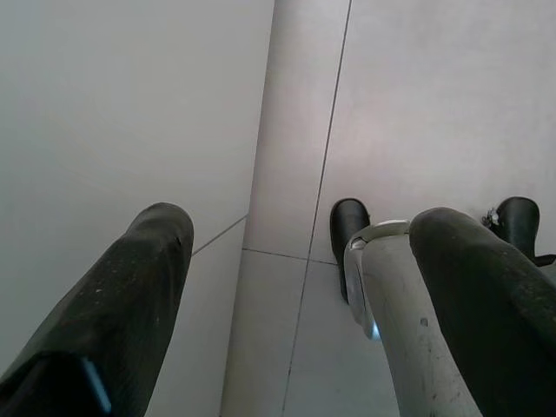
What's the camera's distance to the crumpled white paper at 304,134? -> I can't find the crumpled white paper in this picture.
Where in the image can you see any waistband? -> I can't see the waistband here.
i need the depth for pixel 458,172 -> 61.1 centimeters
Distance between the white panel at 130,114 and pixel 494,167 please -> 60.7 centimeters
Depth of pixel 177,285 from the viewer? -> 8.6 centimeters
